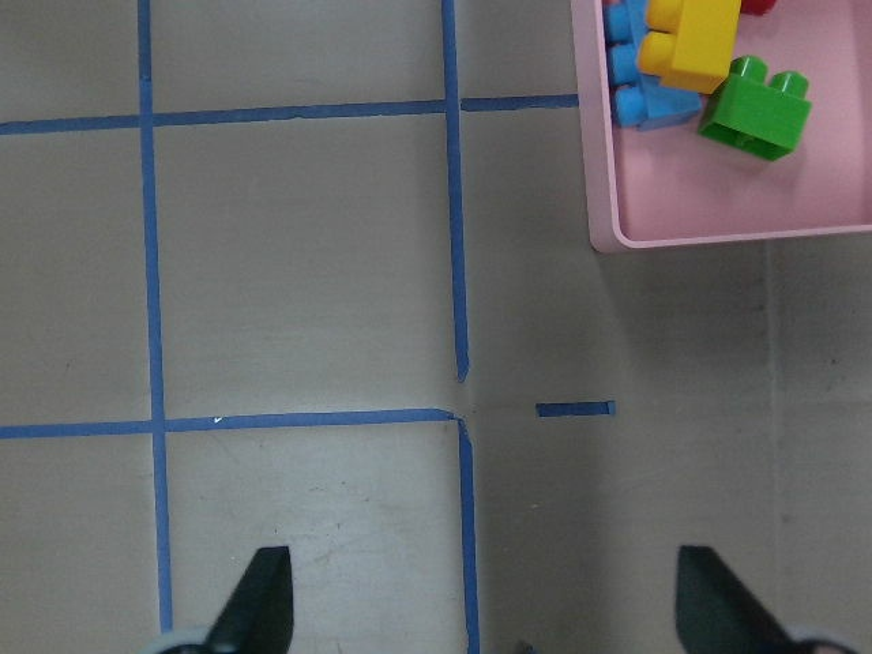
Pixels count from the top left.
Is the green block at (755, 111) less than 32 cm from the gripper's fingertips?
No
